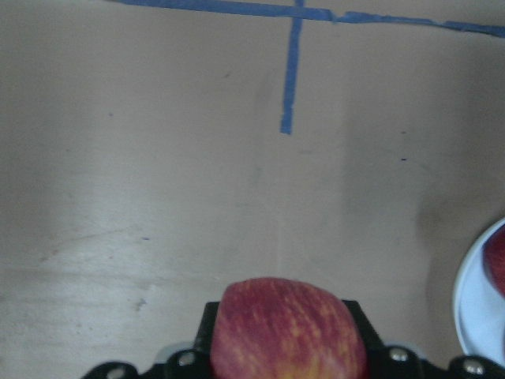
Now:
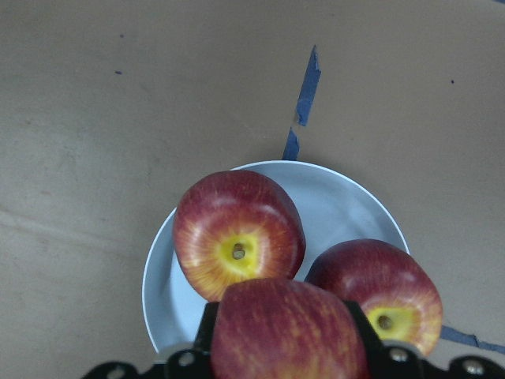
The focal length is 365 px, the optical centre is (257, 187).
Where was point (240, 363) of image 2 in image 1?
moved
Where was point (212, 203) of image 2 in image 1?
out of view
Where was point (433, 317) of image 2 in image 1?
out of view
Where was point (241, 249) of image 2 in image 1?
out of view
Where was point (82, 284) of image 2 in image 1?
[395, 327]
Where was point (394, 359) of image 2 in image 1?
on the gripper
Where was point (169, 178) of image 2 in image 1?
[451, 232]
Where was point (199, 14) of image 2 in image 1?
[457, 106]
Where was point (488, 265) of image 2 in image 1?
out of view
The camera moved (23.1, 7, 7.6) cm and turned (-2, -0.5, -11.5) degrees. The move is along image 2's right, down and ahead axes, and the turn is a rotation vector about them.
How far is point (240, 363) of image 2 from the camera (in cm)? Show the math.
Match in image 1: it moved, so can't triangulate
Estimated depth: about 10.3 cm
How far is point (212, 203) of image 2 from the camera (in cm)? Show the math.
Match in image 1: out of view, so can't triangulate
Estimated depth: about 19.7 cm
